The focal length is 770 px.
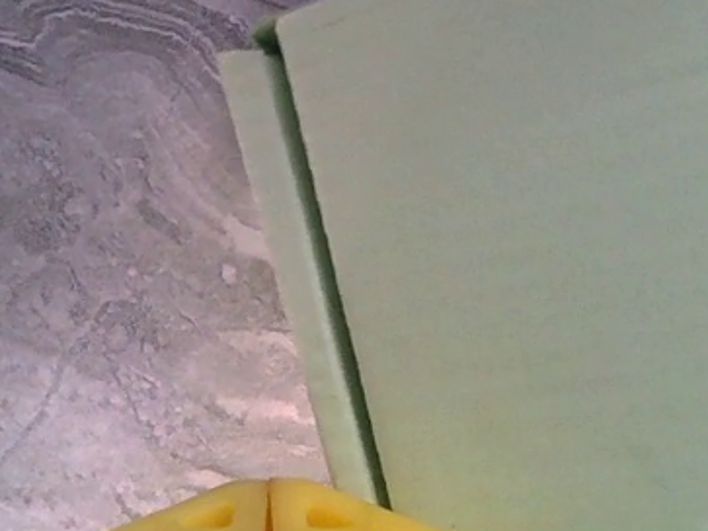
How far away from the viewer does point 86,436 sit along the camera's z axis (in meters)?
0.103

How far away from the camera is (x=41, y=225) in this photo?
0.102 meters

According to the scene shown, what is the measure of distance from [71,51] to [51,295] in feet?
0.115

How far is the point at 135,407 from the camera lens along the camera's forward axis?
0.107m

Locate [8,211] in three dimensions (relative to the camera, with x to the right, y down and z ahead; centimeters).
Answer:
(-4.7, -0.7, 9.9)

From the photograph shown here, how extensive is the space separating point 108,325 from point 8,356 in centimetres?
1.4

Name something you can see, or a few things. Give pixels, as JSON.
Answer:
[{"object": "box", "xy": [597, 254]}]

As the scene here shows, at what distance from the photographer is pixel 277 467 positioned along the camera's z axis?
0.117 metres

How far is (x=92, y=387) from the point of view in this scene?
0.104 meters

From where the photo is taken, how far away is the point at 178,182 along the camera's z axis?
0.367ft

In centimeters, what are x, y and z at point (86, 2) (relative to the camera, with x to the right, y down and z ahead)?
(-3.9, -3.8, 10.7)

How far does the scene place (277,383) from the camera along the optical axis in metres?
0.118

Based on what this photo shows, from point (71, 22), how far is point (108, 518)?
0.071 metres

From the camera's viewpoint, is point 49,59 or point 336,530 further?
point 49,59

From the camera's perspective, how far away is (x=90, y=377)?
0.104 meters

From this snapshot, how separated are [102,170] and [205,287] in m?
0.023

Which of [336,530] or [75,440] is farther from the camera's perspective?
[75,440]
